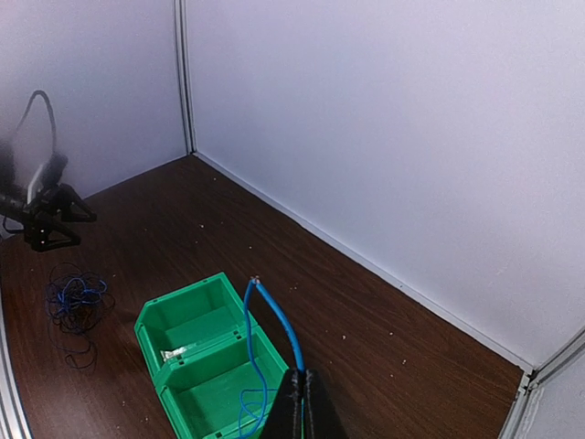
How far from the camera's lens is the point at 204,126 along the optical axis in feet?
3.06

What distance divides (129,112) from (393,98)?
771 millimetres

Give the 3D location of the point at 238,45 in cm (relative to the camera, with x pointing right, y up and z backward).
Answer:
(-14.4, 42.0, -66.8)

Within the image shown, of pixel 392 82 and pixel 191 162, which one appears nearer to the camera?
pixel 392 82

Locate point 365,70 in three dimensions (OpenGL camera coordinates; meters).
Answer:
(0.116, 0.251, -0.481)

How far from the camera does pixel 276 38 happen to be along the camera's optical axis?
58.0 cm

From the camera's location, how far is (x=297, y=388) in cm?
8.2

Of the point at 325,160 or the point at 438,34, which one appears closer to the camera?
the point at 438,34

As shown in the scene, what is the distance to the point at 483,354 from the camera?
0.47 meters

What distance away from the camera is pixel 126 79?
0.76m

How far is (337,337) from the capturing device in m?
0.50

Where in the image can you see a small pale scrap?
[178, 352]

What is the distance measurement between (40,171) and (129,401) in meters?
0.37

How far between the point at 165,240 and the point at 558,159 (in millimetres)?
756

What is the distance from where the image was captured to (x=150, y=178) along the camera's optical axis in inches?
34.26

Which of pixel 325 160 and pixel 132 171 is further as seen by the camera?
pixel 132 171

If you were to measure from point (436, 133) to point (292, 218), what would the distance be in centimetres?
41.0

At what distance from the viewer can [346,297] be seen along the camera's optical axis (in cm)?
56.9
